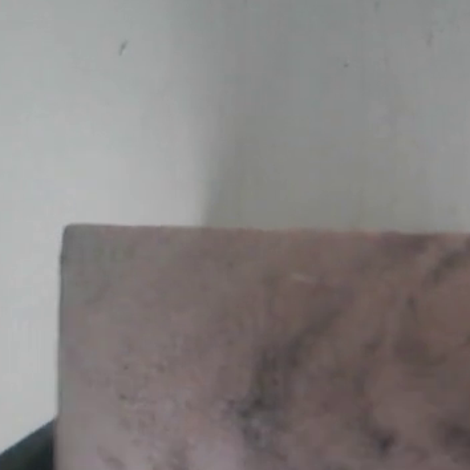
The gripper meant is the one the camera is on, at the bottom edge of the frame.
Pointing the fingers straight at the largest cube calls for a shift of 1 millimeter to the left and 25 millimeters up.
The estimated depth of the largest cube from the camera is 90 millimeters.
